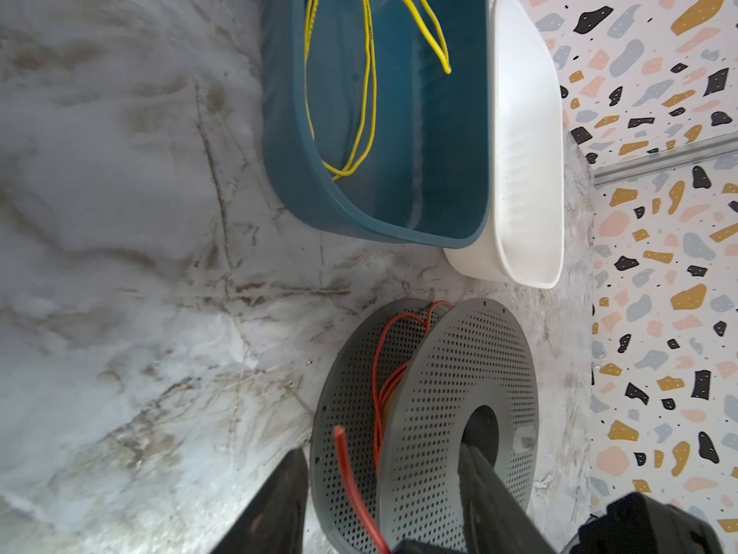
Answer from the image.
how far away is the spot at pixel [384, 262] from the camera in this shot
The distance between the lens and the spot at pixel [384, 262] is 250 millimetres.
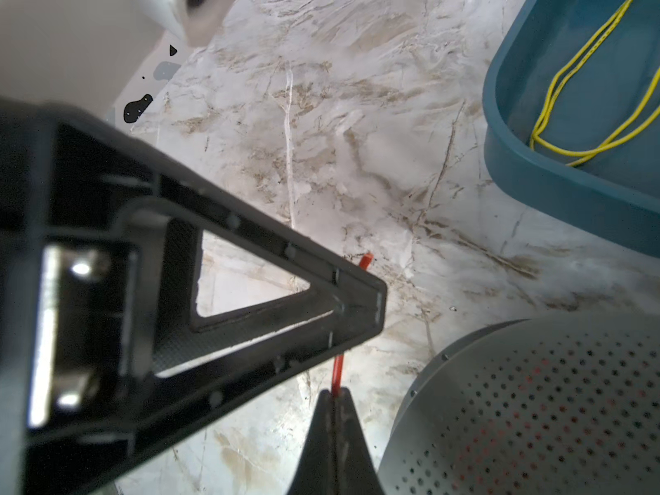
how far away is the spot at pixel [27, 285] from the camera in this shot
The distance between the lens and the spot at pixel [27, 285] is 44 millimetres.
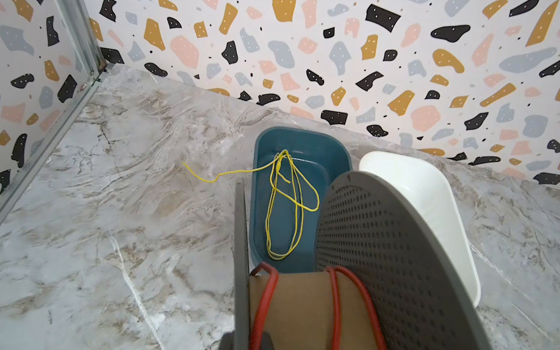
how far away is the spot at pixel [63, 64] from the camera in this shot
The distance between the lens and the spot at pixel [63, 64] is 484 millimetres.
